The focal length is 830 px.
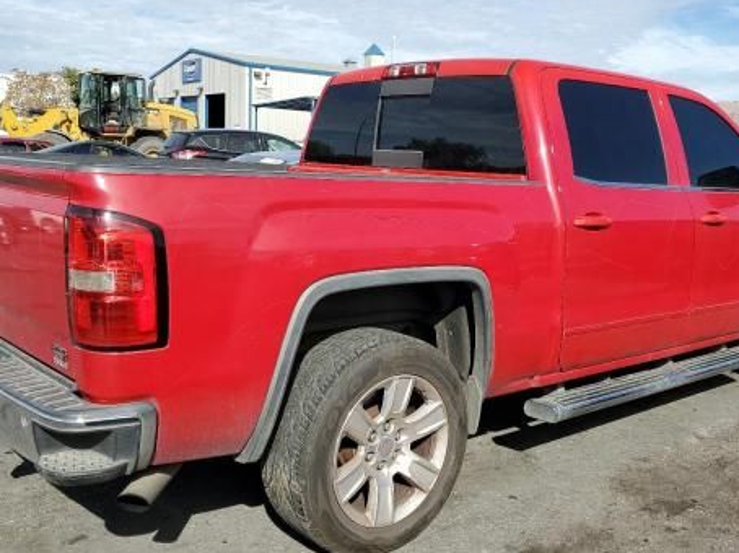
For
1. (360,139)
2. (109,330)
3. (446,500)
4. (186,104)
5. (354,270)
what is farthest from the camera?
(186,104)

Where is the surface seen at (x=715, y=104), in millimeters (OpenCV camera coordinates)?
(2070, -1027, 4927)

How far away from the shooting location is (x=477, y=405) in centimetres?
360

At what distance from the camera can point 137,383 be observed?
2.60 meters

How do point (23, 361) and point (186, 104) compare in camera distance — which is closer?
point (23, 361)

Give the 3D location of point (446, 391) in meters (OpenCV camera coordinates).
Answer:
(0.31, 0.47, 3.34)

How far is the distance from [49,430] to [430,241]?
4.96 feet

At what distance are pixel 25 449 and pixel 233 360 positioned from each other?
713 mm

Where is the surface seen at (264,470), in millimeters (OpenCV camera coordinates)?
(-393, 729, 3096)

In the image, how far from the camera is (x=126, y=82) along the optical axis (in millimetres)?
25660

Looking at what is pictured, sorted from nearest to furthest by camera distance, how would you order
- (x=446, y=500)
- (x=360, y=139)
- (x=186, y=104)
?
(x=446, y=500), (x=360, y=139), (x=186, y=104)

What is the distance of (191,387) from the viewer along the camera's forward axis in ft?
8.82

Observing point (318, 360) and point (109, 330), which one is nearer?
point (109, 330)

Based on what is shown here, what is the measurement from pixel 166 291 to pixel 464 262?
1.27 metres

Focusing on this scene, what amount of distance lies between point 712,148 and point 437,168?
1.72 metres

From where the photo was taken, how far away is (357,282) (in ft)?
9.84

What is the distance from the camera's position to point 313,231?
287cm

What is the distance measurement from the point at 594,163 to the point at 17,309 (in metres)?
2.63

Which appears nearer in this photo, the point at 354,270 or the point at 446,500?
the point at 354,270

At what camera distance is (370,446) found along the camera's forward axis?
3182 millimetres

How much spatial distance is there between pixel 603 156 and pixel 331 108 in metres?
1.76

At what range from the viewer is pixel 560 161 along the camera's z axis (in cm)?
379

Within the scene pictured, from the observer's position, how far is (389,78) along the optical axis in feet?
15.2
